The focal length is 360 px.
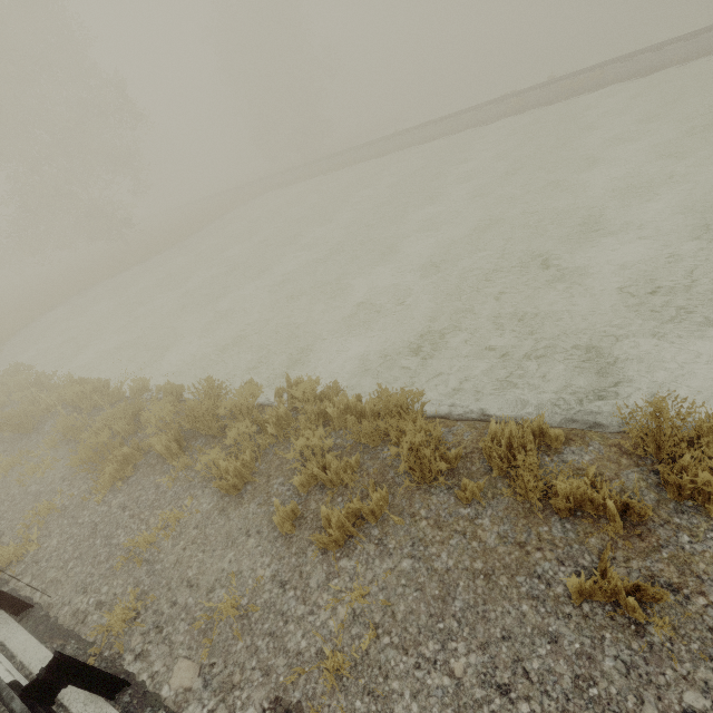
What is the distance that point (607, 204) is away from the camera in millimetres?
9188

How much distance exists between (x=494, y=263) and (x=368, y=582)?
7.53m

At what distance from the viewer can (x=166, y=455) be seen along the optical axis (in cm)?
541

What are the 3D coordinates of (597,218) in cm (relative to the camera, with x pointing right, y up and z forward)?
(589, 336, 870)

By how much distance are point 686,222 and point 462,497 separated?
807cm

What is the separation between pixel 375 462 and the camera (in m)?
4.26

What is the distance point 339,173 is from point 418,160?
788 centimetres

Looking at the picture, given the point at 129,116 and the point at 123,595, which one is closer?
the point at 123,595

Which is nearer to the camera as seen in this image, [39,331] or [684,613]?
[684,613]

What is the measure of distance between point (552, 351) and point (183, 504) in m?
5.78

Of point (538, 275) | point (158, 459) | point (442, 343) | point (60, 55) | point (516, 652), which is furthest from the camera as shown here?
point (60, 55)

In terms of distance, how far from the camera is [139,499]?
507 cm

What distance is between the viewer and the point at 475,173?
16.5 meters

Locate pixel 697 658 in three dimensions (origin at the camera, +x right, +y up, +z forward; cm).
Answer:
(215, -190, 224)

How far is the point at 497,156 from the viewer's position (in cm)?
1802

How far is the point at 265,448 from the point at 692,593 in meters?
4.48

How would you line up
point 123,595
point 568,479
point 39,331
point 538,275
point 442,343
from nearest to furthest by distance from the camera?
point 568,479 < point 123,595 < point 442,343 < point 538,275 < point 39,331

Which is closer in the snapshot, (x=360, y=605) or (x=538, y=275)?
(x=360, y=605)

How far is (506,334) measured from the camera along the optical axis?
20.5ft

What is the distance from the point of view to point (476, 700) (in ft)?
7.90

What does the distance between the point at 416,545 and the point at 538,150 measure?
1880 cm

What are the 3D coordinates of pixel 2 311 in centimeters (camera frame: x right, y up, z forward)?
(-2327, 297, 2345)
